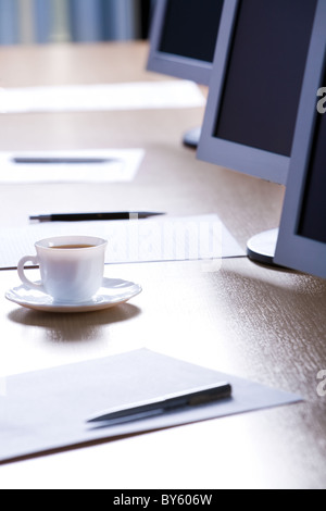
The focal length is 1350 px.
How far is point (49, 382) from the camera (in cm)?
120.0
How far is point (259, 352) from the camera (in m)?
1.263
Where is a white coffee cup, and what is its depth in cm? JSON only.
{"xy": [67, 268], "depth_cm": 136.1}
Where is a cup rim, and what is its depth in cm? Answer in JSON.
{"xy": [71, 241], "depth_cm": 141.5}
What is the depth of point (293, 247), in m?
1.370
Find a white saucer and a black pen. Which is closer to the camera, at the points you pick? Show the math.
White saucer: pixel (96, 303), depth ~ 136.4 cm
Black pen: pixel (164, 404), depth ~ 115.1 cm
Comparison: 115.1 < 136.4
Closer: black pen
